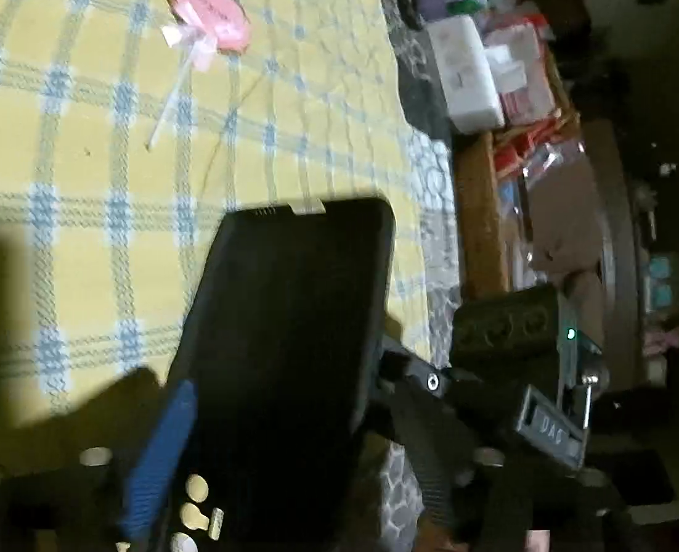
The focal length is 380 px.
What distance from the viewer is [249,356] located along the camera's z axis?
125 millimetres

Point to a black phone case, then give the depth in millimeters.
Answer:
(284,411), 113 millimeters

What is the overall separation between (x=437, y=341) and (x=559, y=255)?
1.465 m

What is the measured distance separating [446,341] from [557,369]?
0.829 feet

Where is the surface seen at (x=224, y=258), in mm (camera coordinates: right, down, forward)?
(-46, -7, 149)

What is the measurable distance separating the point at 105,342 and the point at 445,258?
388mm

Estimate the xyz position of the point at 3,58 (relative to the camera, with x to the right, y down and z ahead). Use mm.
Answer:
(-107, -75, 72)

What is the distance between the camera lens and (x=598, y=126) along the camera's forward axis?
1.549 m

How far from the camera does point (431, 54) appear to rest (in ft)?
1.555

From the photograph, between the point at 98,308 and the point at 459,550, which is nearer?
the point at 98,308

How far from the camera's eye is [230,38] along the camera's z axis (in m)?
0.166

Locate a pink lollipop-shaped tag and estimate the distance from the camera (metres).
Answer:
(207, 12), 0.152 metres

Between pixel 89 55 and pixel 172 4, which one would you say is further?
pixel 172 4

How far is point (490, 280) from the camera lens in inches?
17.77

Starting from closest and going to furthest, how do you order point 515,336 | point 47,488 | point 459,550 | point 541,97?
point 47,488 → point 459,550 → point 515,336 → point 541,97

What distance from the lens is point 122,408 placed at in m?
0.110

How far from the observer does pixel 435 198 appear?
0.434 m

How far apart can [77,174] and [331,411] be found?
0.373 feet

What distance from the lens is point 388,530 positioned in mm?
290
